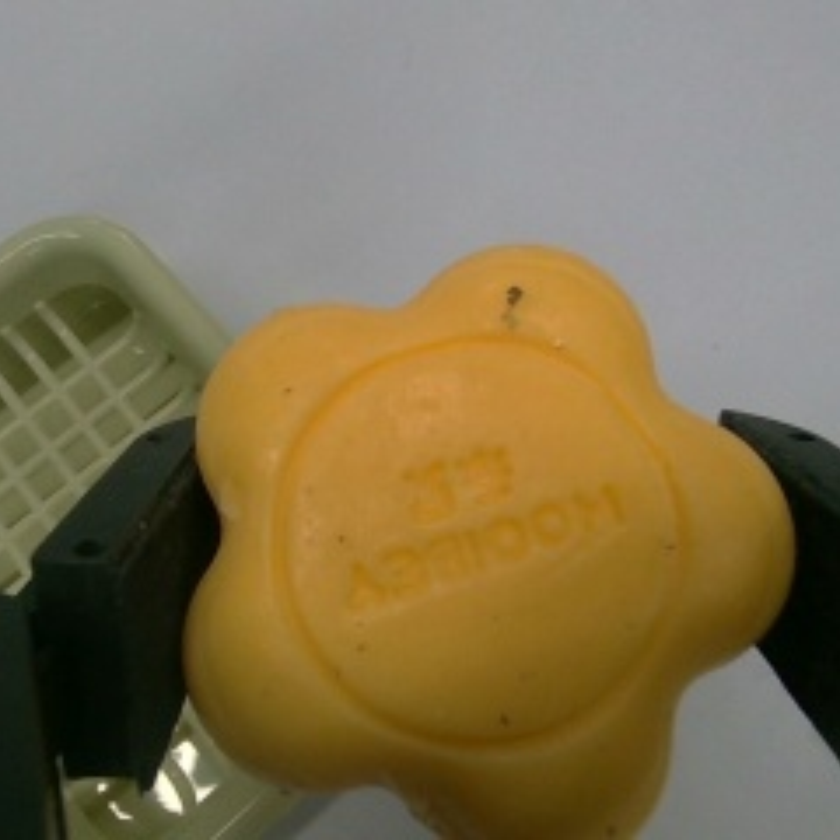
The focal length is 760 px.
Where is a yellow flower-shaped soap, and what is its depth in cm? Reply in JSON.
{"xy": [505, 551], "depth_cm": 6.4}
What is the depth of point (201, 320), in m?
0.150
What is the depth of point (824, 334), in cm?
17.9
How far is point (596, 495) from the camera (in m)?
0.064
